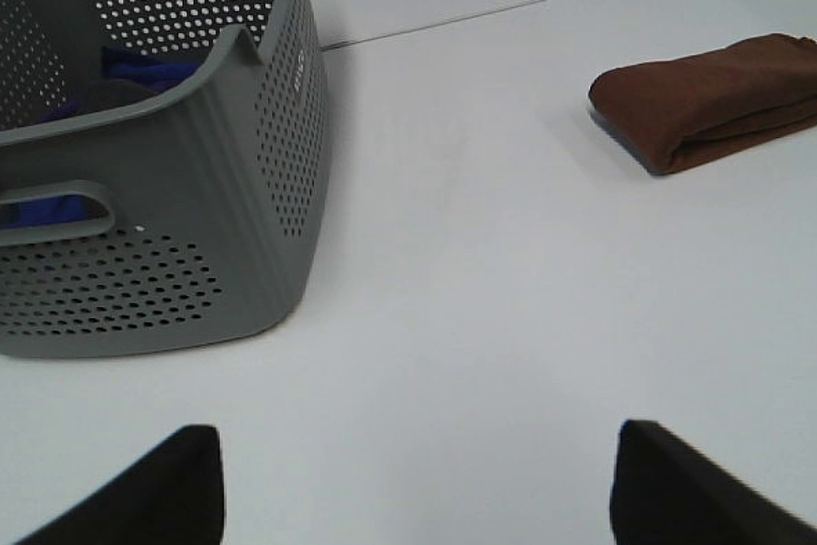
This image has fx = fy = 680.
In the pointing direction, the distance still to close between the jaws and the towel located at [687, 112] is 39.4 cm.
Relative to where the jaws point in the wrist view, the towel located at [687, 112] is 1.8 cm up.
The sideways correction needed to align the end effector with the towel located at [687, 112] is 19.7 cm to the right.
